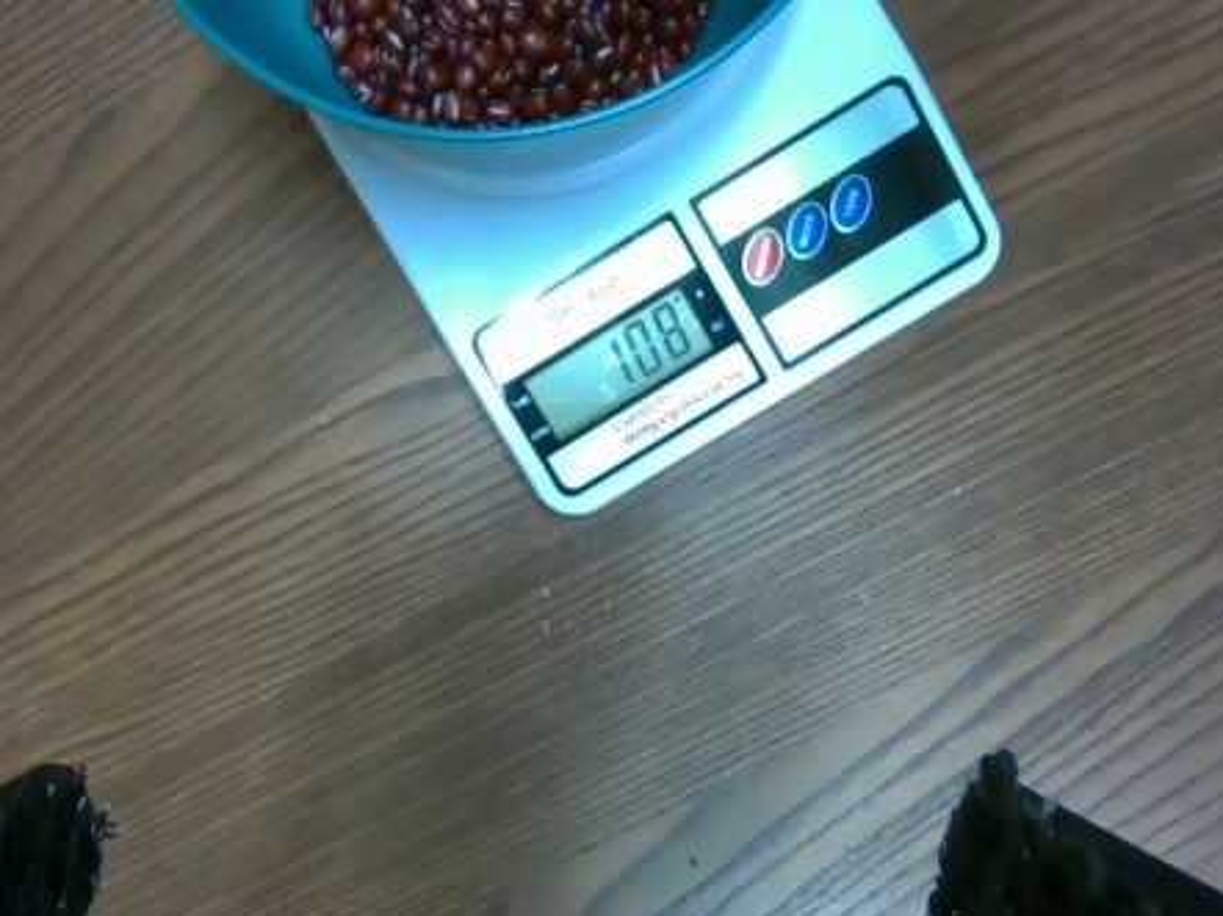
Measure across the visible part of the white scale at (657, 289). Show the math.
Real size ≈ 15.1 cm
Edges: (438, 325), (904, 48)
Apparent size = √((904 − 438)² + (325 − 48)²) = 542 px
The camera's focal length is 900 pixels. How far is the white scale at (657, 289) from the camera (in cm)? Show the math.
Distance = focal length × real size / apparent size = 900 × 15.1 / 542 = 25.1 cm
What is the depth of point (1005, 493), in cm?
27.1
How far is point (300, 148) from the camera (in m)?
0.281
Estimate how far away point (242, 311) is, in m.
0.284
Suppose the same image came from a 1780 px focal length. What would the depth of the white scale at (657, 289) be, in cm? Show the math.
Distance = focal length × real size / apparent size = 1780 × 15.1 / 542 = 49.6 cm
